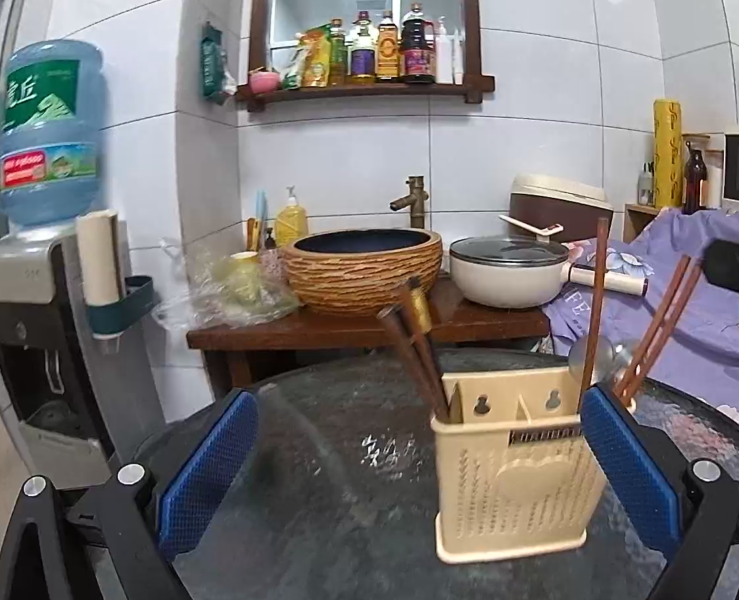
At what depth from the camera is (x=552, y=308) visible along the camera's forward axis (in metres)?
0.828

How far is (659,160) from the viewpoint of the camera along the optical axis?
96.7 cm

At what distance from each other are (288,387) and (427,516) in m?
0.324

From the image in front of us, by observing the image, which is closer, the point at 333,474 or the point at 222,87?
the point at 333,474

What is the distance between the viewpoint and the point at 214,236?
101.1 cm

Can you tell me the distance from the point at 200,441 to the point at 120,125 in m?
0.967

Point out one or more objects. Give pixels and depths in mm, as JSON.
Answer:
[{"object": "silver spoon", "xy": [605, 349], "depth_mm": 266}, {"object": "cream plastic caddy", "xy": [511, 479], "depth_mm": 249}, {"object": "dark round table", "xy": [323, 487], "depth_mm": 397}]

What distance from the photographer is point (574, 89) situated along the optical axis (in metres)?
1.057

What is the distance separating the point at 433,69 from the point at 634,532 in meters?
1.115

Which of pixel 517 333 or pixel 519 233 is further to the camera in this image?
pixel 519 233

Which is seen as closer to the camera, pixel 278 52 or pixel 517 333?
pixel 517 333

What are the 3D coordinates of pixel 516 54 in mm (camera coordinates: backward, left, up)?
(-1035, -443, 770)

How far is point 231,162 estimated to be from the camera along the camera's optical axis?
1.106 meters

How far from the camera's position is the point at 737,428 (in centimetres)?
34.3

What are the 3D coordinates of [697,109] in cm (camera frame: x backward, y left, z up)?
(-87.4, -104.8, 61.3)

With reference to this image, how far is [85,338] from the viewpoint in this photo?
665mm

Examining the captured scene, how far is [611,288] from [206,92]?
1040mm

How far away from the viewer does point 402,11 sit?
40.08 inches
